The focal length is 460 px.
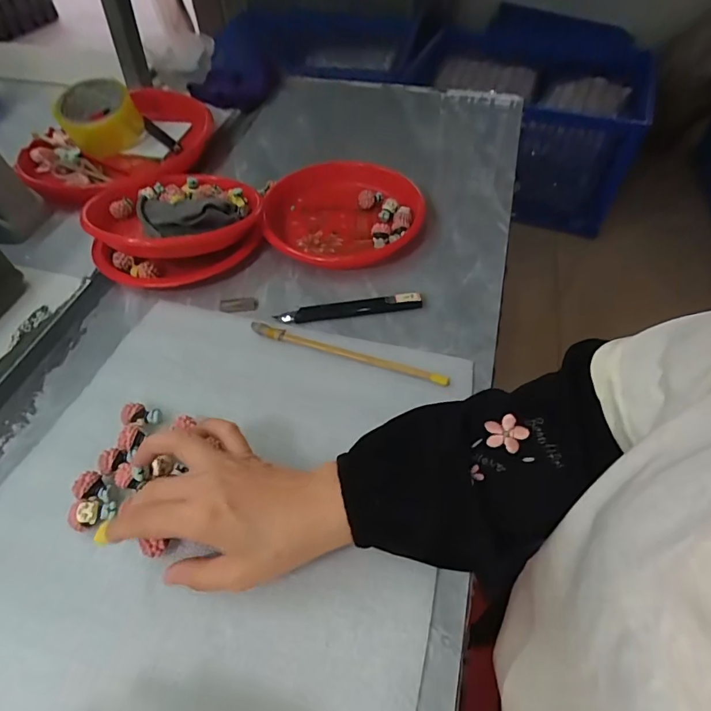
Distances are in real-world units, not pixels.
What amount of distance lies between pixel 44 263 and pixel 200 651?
1.439ft

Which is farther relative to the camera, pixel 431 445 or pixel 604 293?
pixel 604 293

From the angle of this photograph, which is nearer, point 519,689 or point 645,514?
point 645,514

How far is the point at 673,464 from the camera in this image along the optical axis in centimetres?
22.2

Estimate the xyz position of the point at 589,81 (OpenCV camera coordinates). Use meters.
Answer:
(1.025, -1.202, 2.008)

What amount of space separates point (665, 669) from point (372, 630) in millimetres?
154

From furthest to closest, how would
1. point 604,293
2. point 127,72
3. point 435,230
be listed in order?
1. point 604,293
2. point 127,72
3. point 435,230

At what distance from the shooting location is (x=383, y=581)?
0.30 meters

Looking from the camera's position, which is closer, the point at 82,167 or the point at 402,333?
the point at 402,333

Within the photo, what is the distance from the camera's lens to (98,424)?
372mm

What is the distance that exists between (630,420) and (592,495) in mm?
49

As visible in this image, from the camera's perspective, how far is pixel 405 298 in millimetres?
438

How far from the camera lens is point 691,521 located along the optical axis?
0.19 m

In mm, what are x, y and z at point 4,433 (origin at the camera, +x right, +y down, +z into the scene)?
(-287, 64, 375)

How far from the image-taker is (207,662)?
0.27 m

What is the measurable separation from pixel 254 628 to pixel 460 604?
0.423ft

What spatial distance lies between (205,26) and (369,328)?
2.65 m

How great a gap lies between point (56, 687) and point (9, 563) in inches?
3.55

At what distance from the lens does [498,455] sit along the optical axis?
11.20 inches

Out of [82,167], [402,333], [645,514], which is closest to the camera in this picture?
[645,514]

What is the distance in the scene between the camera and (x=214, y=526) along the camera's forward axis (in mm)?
255

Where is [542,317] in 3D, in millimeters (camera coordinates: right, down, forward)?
(737, -149, 1805)

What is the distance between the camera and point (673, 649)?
180 mm
